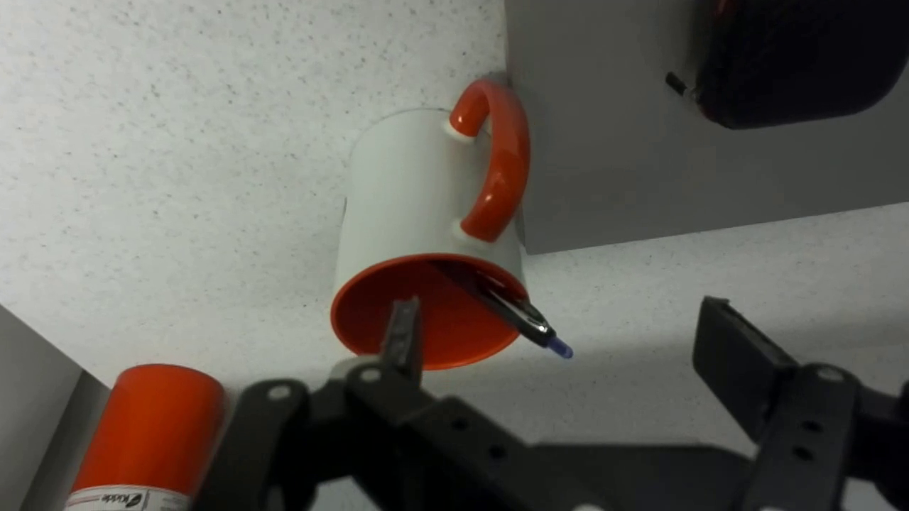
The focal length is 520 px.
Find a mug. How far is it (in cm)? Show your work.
Pixel: (437, 172)
Edge pixels: (345, 210), (516, 232)
Size in the image = √((516 − 345)² + (232 − 210)²) = 172 px
Real size ≈ 7.5 cm
Distance = focal length × real size ÷ size in the image = 520 × 7.5 ÷ 172 = 22.7 cm
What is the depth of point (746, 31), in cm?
18.2
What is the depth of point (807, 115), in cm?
20.6
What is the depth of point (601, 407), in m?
0.447
